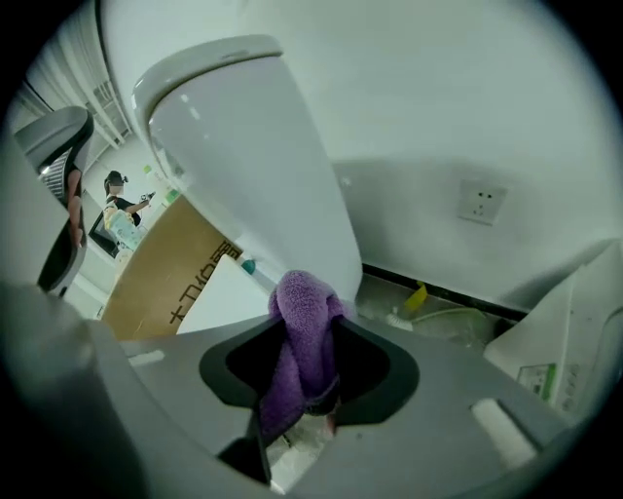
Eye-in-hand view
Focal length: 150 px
How far away from the viewer does the point at [188, 223] sit in inches? Round it. 14
Taking depth into account, what's the distance between the point at [426, 324] and the point at [299, 292] in inches? Round it. 24
Give me the range from the camera to the point at [370, 228]. In inches, please. Round it. 16
From the camera, how far is the point at [278, 255] in inches? Round it. 6
checking depth order, the point at [384, 296] or the point at [426, 324] nearer the camera? point at [426, 324]
the depth at the point at [299, 292] in inches? Round it. 4
Along the viewing direction, how far away is the point at [274, 262] in inches? Round it. 6
